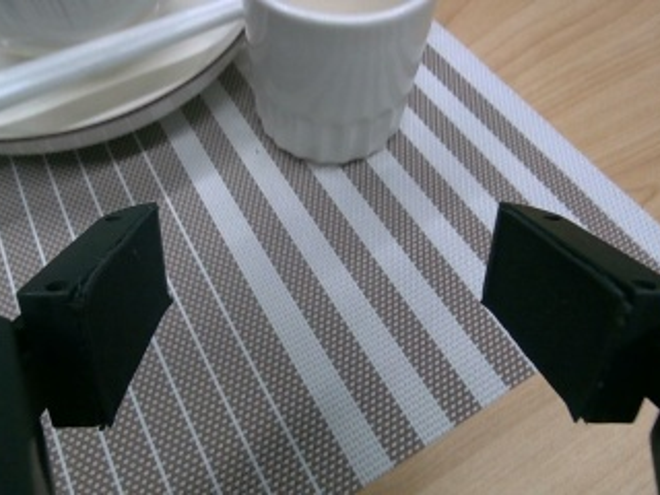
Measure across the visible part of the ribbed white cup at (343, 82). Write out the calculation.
True size: about 5.9 cm
Opposite edges: (250, 82), (411, 82)
Apparent size = 411 - 250 = 161 px
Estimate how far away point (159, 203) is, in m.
0.180
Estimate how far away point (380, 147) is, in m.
0.187
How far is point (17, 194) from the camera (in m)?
0.182
